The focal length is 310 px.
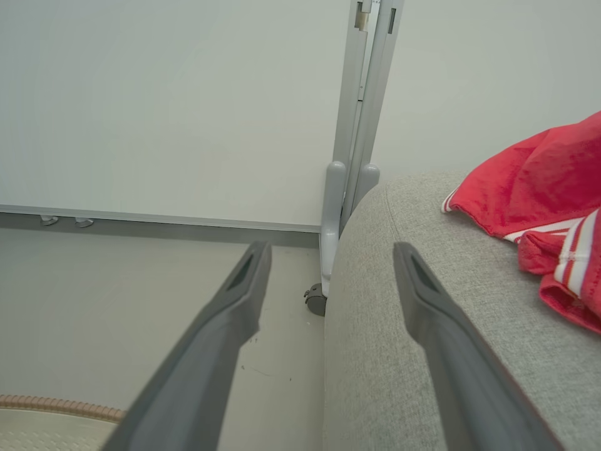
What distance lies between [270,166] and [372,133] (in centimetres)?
20.9

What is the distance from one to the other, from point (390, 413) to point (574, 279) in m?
0.121

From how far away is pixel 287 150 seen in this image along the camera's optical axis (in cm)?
60.2

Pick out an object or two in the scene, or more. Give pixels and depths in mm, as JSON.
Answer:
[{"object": "seat", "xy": [371, 363], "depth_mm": 199}]

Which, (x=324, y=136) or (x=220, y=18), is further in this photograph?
(x=324, y=136)

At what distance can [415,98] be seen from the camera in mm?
539

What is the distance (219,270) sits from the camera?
0.669m

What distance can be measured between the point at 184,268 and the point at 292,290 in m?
0.237

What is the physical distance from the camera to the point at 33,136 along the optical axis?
0.600 m

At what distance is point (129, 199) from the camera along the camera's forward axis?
67.2cm

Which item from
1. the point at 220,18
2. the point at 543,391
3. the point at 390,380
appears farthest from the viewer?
the point at 220,18

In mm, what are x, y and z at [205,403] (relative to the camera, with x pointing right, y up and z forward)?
(-20, -37, 63)

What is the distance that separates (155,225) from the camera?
79.3 centimetres

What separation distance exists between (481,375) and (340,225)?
62.6 centimetres

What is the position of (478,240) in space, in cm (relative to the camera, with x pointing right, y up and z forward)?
(13.1, -1.2, 21.8)

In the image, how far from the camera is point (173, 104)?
561 mm

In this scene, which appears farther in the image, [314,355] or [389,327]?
[314,355]

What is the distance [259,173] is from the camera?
0.631 meters
